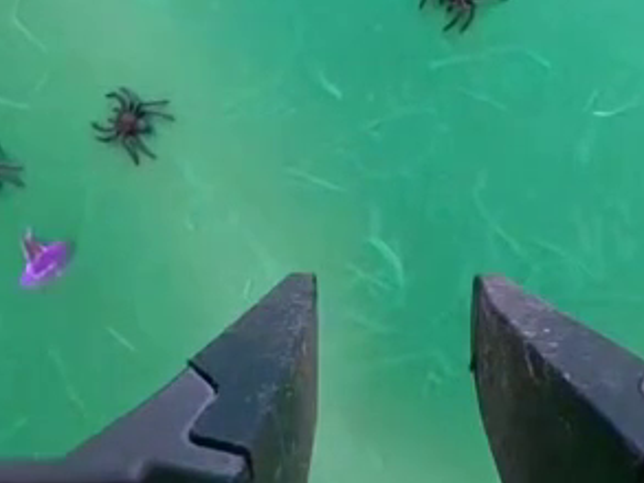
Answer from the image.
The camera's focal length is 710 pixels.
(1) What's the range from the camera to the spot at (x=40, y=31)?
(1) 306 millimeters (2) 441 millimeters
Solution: (1)
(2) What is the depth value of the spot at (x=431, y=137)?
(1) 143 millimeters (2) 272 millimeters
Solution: (2)
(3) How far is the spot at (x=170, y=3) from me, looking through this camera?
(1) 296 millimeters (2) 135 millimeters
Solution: (1)
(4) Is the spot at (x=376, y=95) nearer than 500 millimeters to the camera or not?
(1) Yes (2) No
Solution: (1)
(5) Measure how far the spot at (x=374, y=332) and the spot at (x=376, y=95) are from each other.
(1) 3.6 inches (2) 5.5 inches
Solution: (1)
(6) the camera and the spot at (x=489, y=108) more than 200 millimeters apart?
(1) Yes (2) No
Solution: (1)
